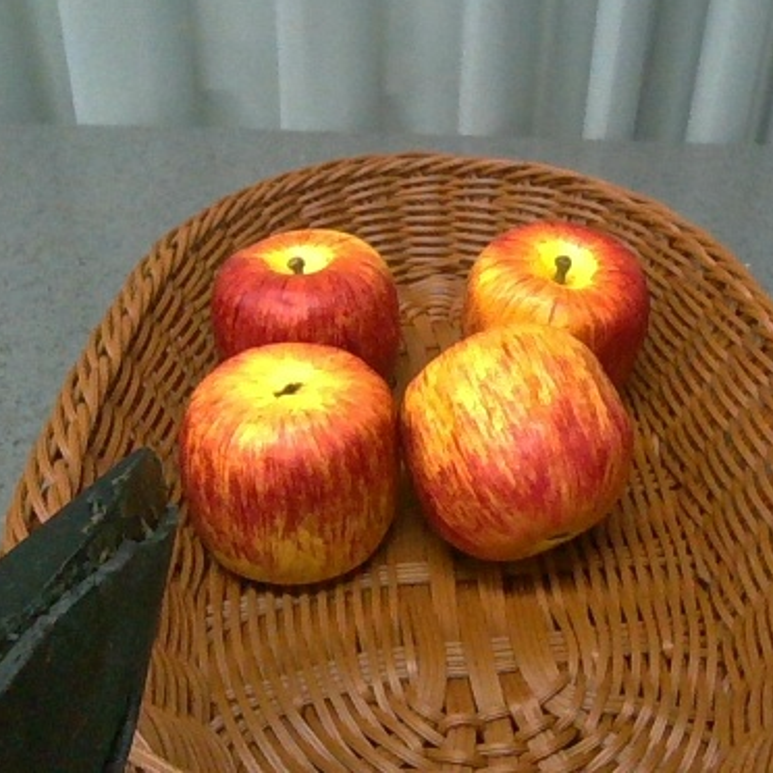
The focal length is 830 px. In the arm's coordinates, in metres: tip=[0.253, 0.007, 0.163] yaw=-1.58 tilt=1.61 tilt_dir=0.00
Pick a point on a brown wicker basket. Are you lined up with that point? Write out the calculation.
Brown wicker basket: pixel (697, 636)
Going straight down, the gripper lands: below the image
Error right in the image ≈ 0.075 m
Error up in the image ≈ 0.087 m
Image right, in the arm's axes = (cos(yaw), sin(yaw)) = (cos(-1.58), sin(-1.58)) = (-0.009, -1.000)
Image up, in the arm's axes = (-sin(yaw), cos(yaw)) = (1.000, -0.009)
Move = error right × image right + error up × image up = 0.075 × (-0.009, -1.000) + 0.087 × (1.000, -0.009) = (0.086, -0.076) m
New position = tip + move = (0.253, 0.007) + (0.086, -0.076) = (0.339, -0.069) m
Length of the move = √(0.086² + (-0.076)²) = 0.115 m
Lined up (within 0.02 m)? 0.115 ≥ 0.02, so no
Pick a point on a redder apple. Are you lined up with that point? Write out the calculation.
Redder apple: pixel (289, 441)
Going straight down, the gripper lands: below the image
Error right in the image ≈ -0.044 m
Error up in the image ≈ 0.103 m
Image right, in the arm's axes = (cos(yaw), sin(yaw)) = (cos(-1.58), sin(-1.58)) = (-0.009, -1.000)
Image up, in the arm's axes = (-sin(yaw), cos(yaw)) = (1.000, -0.009)
Move = error right × image right + error up × image up = -0.044 × (-0.009, -1.000) + 0.103 × (1.000, -0.009) = (0.103, 0.043) m
New position = tip + move = (0.253, 0.007) + (0.103, 0.043) = (0.356, 0.050) m
Length of the move = √(0.103² + 0.043²) = 0.112 m
Lined up (within 0.02 m)? 0.112 ≥ 0.02, so no
